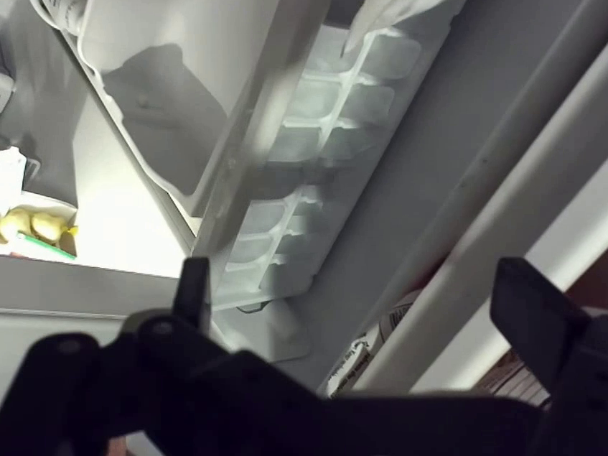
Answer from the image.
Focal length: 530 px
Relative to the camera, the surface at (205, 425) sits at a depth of 4 in.
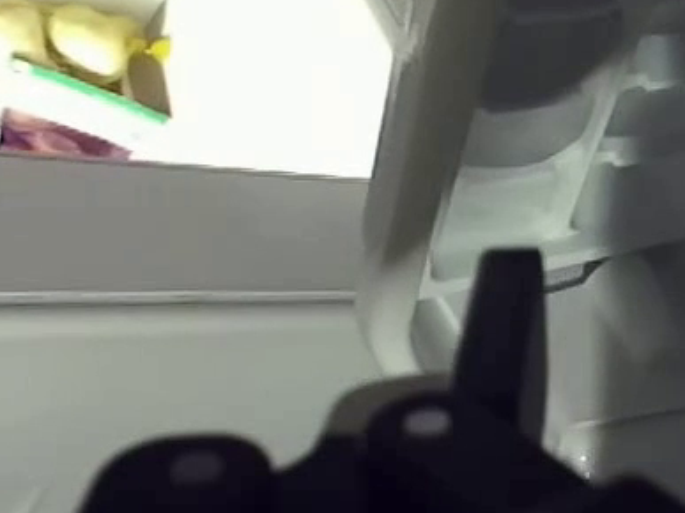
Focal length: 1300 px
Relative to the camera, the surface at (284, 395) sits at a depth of 23 in.
